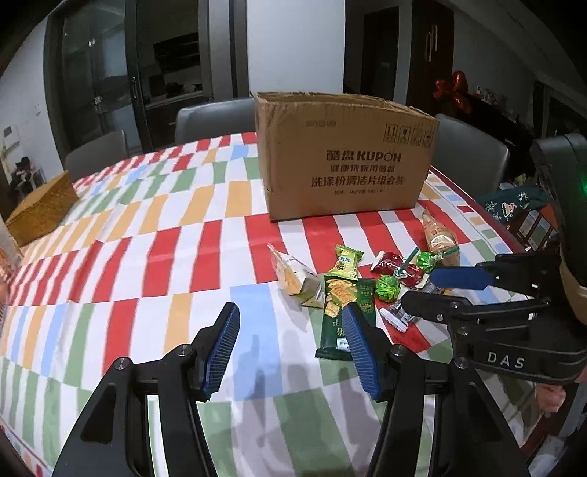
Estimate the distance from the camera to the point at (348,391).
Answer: roughly 0.144 m
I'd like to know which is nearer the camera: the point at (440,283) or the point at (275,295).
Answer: the point at (440,283)
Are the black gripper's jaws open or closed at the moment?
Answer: The gripper is open, with its black jaws spread apart.
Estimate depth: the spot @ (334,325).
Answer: roughly 0.173 m
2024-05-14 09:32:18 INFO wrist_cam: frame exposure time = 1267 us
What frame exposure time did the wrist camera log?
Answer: 1267 us
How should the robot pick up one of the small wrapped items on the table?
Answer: Grip it gently by its sides so the wrapper and contents aren't crushed.
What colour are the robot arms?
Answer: Black
